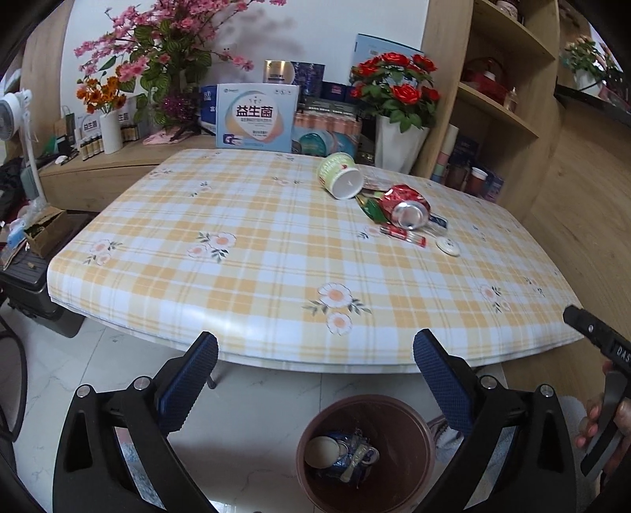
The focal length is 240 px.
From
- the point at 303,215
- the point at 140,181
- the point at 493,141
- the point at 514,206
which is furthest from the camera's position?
the point at 493,141

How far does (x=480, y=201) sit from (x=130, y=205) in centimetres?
100.1

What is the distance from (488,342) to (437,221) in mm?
247

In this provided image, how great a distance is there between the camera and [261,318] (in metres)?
0.244

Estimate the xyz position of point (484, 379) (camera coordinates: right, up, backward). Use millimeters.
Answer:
(60, -41, -62)

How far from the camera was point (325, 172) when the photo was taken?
1.446ft

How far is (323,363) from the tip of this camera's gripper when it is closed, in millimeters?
126

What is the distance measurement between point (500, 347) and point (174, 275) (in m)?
0.451

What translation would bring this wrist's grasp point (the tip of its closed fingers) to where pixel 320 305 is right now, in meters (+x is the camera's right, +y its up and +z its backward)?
(0.007, -0.013, -0.137)

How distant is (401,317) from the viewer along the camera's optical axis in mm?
270

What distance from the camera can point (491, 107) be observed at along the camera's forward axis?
518 millimetres

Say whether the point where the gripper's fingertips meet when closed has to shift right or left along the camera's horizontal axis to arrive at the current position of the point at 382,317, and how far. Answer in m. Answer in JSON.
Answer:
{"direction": "right", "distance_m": 0.079}

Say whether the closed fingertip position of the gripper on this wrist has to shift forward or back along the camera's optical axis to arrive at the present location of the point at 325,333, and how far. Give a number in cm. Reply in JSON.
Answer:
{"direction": "forward", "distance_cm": 11.4}

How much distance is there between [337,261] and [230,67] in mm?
1028

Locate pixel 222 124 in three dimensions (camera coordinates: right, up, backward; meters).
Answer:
(-0.313, 0.470, -0.690)

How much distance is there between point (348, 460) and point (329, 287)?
48.0 centimetres

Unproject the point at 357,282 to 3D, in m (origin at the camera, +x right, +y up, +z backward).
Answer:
(0.056, -0.026, -0.304)

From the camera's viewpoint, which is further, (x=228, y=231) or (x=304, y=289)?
(x=228, y=231)

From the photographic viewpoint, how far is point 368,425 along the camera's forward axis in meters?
0.494

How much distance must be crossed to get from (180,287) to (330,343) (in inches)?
7.17

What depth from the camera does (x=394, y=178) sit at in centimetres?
64.0

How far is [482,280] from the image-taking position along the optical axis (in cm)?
35.0

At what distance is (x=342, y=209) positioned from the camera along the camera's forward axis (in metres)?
0.438

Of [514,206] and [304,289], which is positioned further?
[514,206]

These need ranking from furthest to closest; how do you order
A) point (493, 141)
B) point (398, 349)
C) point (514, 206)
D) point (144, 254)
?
point (493, 141)
point (514, 206)
point (144, 254)
point (398, 349)

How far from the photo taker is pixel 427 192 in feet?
1.994

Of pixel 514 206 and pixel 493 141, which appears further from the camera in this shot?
pixel 493 141
